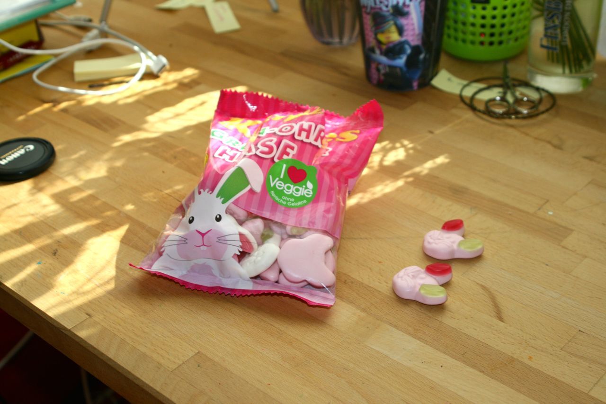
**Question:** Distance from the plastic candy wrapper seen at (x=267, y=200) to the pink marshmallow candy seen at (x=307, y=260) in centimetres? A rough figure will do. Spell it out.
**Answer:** five centimetres

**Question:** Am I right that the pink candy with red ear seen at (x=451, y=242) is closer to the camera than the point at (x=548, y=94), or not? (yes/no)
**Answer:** yes

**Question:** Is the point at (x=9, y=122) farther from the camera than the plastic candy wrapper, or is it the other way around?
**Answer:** the point at (x=9, y=122)

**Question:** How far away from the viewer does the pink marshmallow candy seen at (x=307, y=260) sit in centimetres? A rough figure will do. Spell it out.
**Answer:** sixty-four centimetres

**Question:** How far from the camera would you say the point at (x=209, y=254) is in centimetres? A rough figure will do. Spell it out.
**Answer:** sixty-five centimetres

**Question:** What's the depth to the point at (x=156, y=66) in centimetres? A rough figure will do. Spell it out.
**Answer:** ninety-one centimetres

